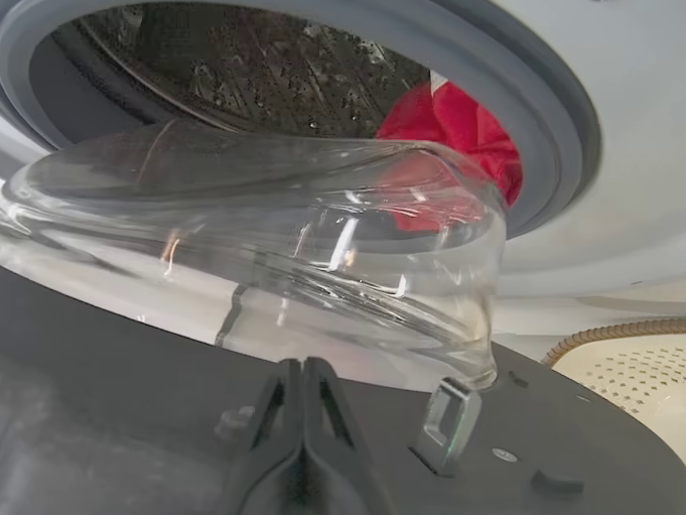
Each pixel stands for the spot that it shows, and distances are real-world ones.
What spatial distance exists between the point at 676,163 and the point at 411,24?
0.140 meters

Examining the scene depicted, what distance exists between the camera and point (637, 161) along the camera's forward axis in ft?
0.783

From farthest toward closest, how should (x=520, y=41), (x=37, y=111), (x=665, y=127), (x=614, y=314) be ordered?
(x=614, y=314) > (x=37, y=111) > (x=665, y=127) > (x=520, y=41)

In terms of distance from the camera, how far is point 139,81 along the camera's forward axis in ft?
1.202

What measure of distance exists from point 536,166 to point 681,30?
0.352 ft

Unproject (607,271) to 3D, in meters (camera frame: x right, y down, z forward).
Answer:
(0.186, 0.011, 0.369)

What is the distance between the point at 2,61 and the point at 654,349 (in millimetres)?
537

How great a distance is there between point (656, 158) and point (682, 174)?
18 mm

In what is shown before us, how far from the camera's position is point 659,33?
6.18 inches

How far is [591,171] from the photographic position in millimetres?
259

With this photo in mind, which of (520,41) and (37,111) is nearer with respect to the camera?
(520,41)

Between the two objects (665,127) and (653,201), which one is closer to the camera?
(665,127)

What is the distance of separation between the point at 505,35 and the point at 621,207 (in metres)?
0.159

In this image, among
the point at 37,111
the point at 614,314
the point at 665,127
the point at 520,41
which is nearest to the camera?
the point at 520,41

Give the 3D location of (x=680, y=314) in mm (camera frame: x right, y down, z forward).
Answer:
(263, 46, 410)

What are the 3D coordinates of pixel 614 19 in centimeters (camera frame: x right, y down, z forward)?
(7.9, -6.9, 15.5)

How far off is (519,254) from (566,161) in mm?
174

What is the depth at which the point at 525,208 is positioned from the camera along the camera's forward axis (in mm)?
309

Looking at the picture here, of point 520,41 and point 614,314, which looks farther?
point 614,314

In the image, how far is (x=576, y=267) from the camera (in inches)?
15.32

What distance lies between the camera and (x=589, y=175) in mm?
263

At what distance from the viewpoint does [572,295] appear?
0.423 m

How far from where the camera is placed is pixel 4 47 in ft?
0.729
